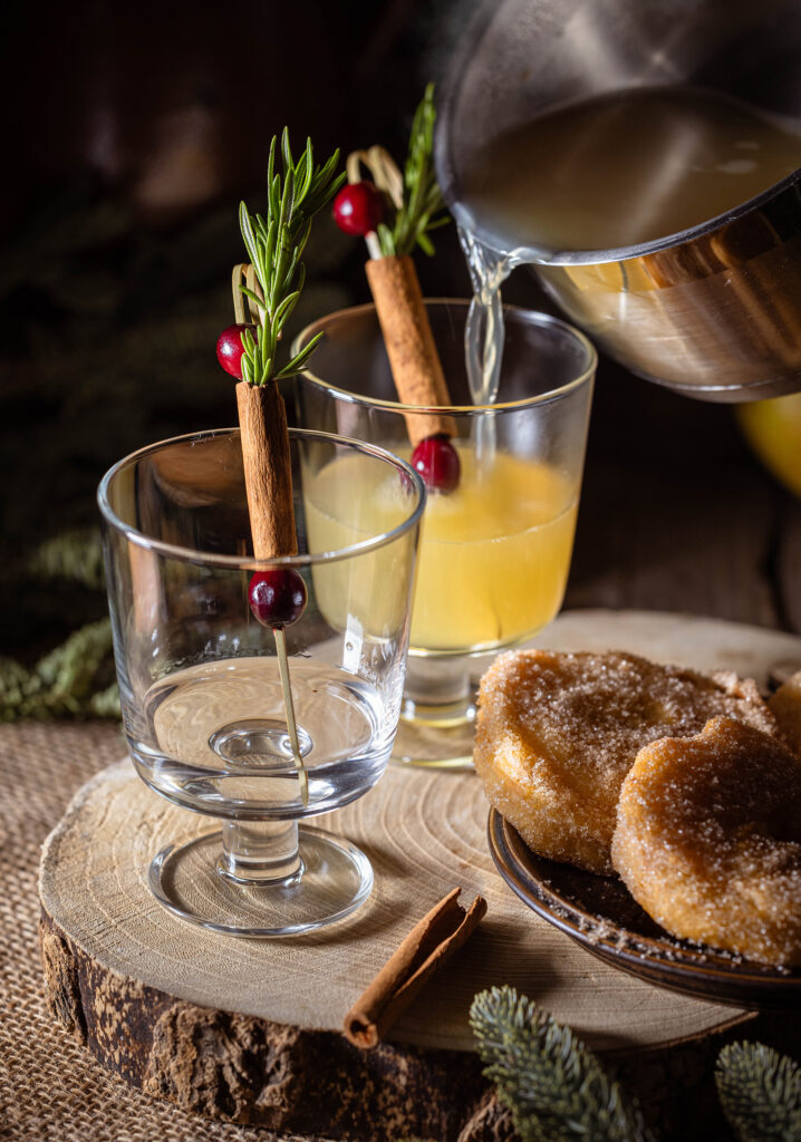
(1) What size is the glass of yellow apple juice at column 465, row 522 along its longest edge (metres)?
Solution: Somewhere around 0.14 m.
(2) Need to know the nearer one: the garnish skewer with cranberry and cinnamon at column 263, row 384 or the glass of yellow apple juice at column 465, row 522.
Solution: Pretty sure it's the garnish skewer with cranberry and cinnamon.
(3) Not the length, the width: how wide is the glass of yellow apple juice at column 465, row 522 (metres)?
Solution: I'd say 0.08 m.
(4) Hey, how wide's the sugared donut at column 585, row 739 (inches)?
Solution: I'd put it at 3 in.
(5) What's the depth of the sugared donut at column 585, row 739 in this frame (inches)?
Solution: It's roughly 20 in from the lens.
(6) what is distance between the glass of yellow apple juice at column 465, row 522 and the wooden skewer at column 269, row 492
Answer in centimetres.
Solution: Just about 10 cm.
